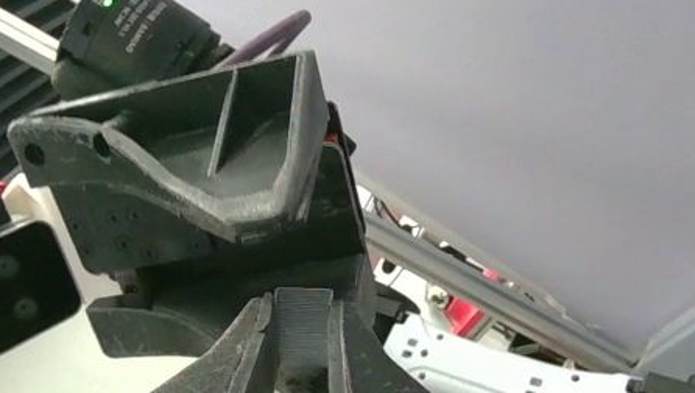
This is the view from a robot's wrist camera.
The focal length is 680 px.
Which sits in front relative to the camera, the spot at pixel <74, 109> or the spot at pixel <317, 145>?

the spot at pixel <317, 145>

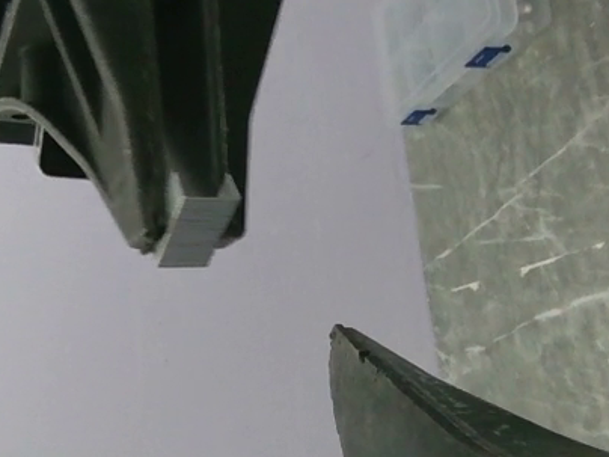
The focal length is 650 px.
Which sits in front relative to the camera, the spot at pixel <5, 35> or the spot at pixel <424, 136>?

the spot at pixel <5, 35>

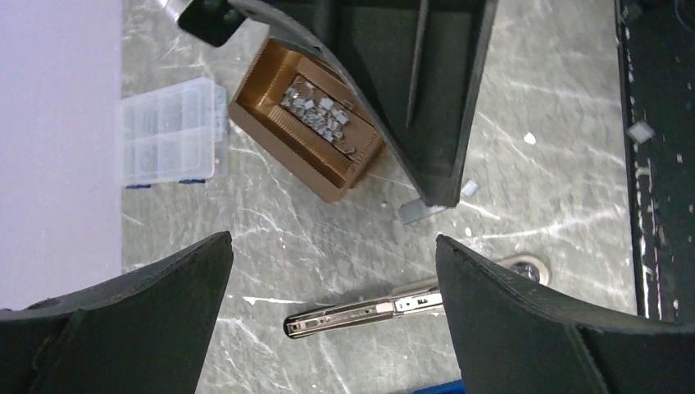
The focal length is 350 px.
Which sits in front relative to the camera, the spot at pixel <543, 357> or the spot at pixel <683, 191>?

the spot at pixel <543, 357>

